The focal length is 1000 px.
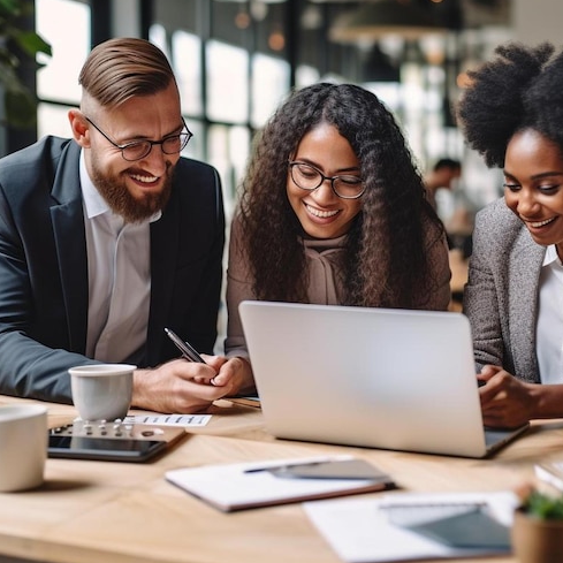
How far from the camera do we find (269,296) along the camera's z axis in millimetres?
2236

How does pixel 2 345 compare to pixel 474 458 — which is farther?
pixel 2 345

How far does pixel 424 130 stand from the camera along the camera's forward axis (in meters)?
13.6

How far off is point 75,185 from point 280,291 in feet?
1.67

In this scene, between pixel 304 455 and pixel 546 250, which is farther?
pixel 546 250

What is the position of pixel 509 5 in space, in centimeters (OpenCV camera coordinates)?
(296, -359, 1278)

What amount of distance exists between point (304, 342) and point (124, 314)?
0.80 m

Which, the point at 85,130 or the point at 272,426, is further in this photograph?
the point at 85,130

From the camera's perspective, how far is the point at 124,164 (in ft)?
6.87

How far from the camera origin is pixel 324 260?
228 centimetres

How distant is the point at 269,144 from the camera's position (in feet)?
7.53

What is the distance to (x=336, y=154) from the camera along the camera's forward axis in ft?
7.19

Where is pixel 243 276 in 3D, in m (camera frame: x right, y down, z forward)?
(-0.09, -0.01, 2.28)

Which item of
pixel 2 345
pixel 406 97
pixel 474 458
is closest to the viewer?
pixel 474 458

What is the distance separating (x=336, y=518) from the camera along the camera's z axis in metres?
1.23

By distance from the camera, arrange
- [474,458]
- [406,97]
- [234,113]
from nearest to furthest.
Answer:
[474,458]
[234,113]
[406,97]

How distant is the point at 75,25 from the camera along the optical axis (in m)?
4.79

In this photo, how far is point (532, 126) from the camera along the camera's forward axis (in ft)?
6.59

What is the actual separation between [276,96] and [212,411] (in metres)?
6.45

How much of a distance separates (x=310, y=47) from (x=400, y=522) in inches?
376

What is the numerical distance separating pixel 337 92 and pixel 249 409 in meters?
0.81

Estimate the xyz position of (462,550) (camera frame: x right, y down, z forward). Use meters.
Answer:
(0.20, 0.30, 1.11)

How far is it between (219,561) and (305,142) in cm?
126
